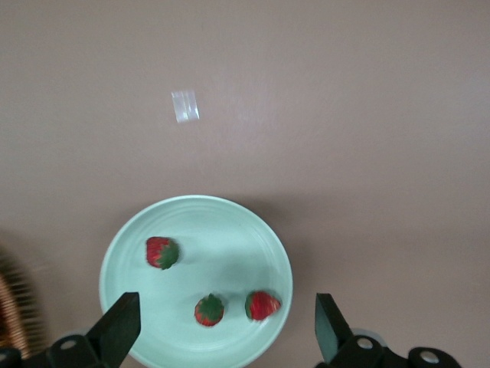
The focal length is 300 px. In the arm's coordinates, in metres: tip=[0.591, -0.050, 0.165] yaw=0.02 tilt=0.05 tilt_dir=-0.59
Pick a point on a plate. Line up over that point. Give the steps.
Plate: pixel (222, 234)
Spot straight below the gripper: (231, 227)
Offset right in the picture ≈ -0.011 m
Offset up in the picture ≈ -0.008 m
Picture right, in the arm's axes = (cos(yaw), sin(yaw)) = (cos(0.02), sin(0.02)) = (1.000, 0.020)
Picture up, in the arm's axes = (-sin(yaw), cos(yaw)) = (-0.020, 1.000)
Move = offset right * picture right + offset up * picture up = -0.011 * (1.000, 0.020) + (-0.008) * (-0.020, 1.000) = (-0.011, -0.008) m
New position = tip + move = (0.591, -0.050) + (-0.011, -0.008) = (0.580, -0.058) m
Length of the move = sqrt((-0.011)^2 + (-0.008)^2) = 0.014 m
Lined up before the move (within 0.02 m)? 0.014 < 0.02, so yes
